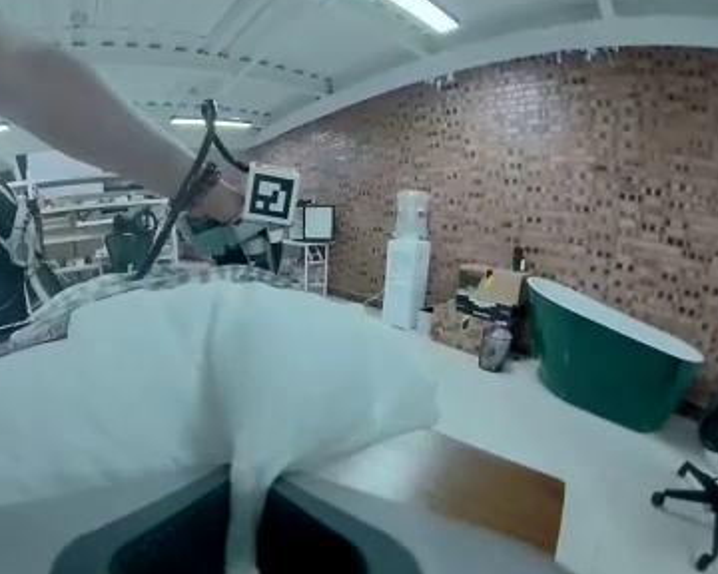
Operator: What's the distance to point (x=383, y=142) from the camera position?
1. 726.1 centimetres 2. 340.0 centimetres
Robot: 2.
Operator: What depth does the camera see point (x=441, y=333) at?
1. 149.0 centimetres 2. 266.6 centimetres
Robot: 2.
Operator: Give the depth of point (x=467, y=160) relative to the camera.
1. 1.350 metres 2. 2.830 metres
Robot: 2.
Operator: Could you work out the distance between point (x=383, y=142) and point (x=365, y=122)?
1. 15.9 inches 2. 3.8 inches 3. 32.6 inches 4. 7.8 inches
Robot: 1.
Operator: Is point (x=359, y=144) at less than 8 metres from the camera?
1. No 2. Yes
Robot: 2.
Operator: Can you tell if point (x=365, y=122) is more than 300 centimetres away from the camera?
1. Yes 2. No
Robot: 1.
